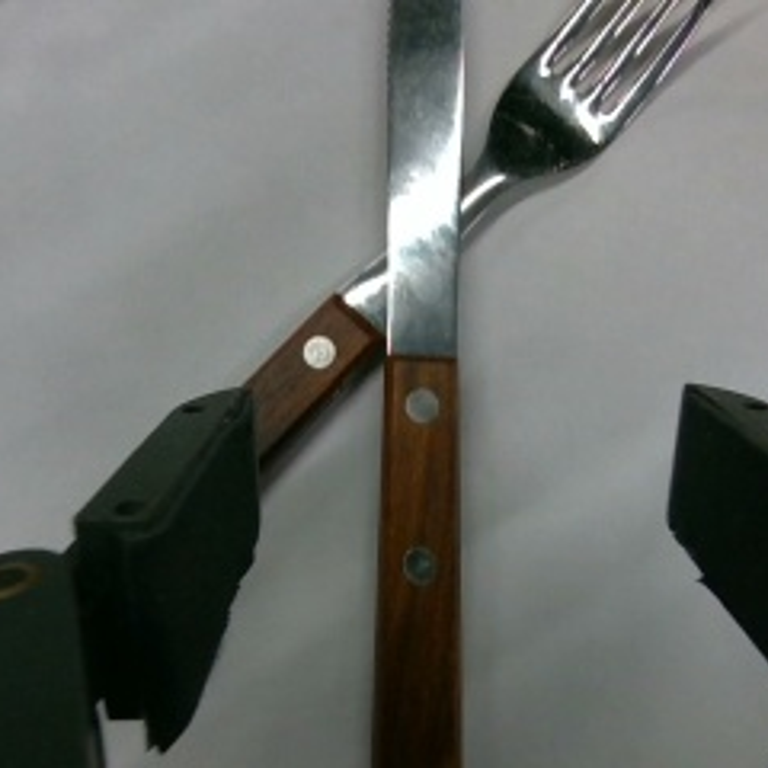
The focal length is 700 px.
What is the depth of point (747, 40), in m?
0.15
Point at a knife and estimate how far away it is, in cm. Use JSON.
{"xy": [414, 734], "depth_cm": 11.8}
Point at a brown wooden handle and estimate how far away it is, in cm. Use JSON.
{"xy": [331, 350], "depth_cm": 12.9}
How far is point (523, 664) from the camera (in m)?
0.13
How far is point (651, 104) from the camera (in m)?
0.14
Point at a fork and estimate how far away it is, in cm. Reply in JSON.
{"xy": [580, 91], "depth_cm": 14.3}
